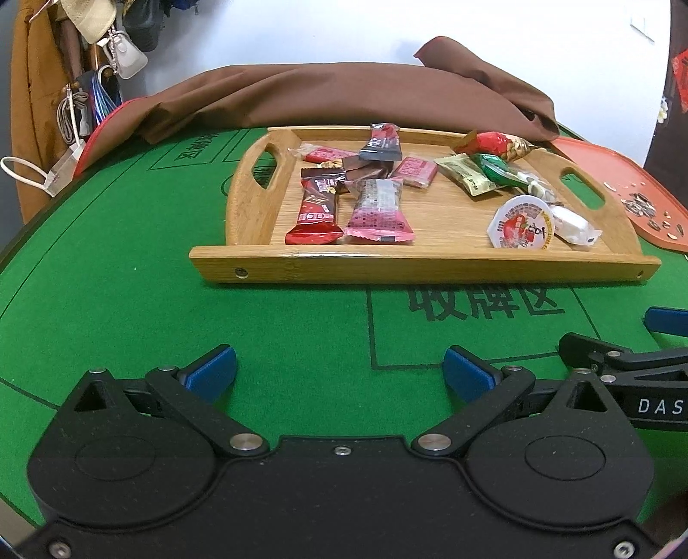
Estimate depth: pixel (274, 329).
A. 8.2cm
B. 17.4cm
B. 17.4cm
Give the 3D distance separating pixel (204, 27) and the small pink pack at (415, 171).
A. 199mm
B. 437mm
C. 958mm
C. 958mm
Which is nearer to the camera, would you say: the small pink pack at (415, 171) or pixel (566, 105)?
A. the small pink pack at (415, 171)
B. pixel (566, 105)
A. the small pink pack at (415, 171)
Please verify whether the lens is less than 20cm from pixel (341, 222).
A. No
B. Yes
A. No
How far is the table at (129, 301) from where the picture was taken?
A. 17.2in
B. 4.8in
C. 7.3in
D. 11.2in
C. 7.3in
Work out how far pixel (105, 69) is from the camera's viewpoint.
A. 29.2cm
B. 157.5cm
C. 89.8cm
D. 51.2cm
D. 51.2cm
